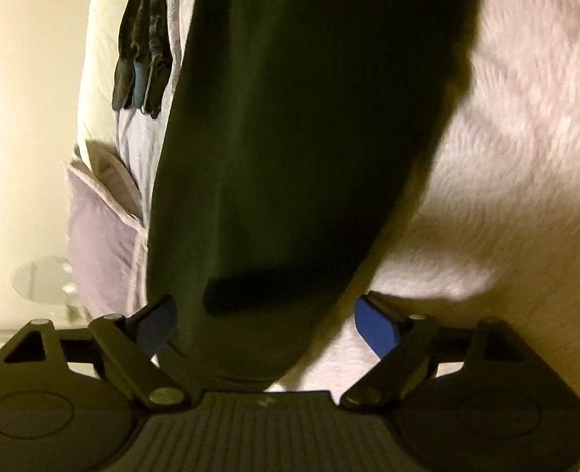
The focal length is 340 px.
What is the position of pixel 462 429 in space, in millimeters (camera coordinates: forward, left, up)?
(51, -34, -37)

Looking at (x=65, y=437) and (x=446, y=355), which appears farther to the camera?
(x=446, y=355)

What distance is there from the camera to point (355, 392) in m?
0.066

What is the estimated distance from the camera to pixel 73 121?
97.4 centimetres

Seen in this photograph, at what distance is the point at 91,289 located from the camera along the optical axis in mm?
884

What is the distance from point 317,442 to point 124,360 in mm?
51

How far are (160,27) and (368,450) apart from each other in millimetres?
685

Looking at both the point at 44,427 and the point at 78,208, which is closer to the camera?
the point at 44,427

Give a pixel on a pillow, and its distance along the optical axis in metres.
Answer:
(102, 237), 0.798 metres

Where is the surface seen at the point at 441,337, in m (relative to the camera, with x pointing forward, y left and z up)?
(0.083, -0.042, -0.028)

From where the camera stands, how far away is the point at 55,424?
4.6cm

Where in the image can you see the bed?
[542, 120]

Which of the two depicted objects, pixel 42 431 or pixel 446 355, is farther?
pixel 446 355

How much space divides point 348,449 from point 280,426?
0.013 meters

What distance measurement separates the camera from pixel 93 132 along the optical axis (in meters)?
0.950

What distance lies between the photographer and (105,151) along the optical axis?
967mm

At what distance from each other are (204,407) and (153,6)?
0.717 meters

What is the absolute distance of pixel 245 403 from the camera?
63mm

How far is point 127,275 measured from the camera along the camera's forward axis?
2.726 feet
